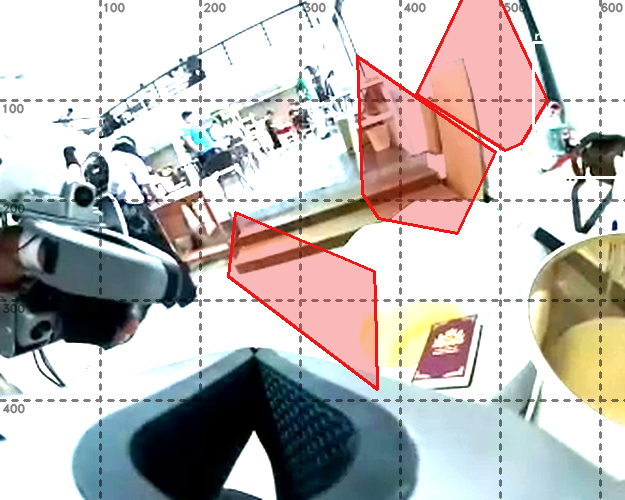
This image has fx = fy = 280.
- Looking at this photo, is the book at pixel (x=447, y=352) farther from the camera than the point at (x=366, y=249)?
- No.
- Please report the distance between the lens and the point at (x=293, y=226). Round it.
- 8 feet.
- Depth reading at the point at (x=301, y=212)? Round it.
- 8 feet.
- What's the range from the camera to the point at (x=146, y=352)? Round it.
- 6 feet.
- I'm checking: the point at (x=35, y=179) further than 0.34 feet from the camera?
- Yes.
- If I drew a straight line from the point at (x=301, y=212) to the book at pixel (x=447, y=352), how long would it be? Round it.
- 6 feet.
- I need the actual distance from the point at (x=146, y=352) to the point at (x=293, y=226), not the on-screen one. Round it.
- 5 feet.
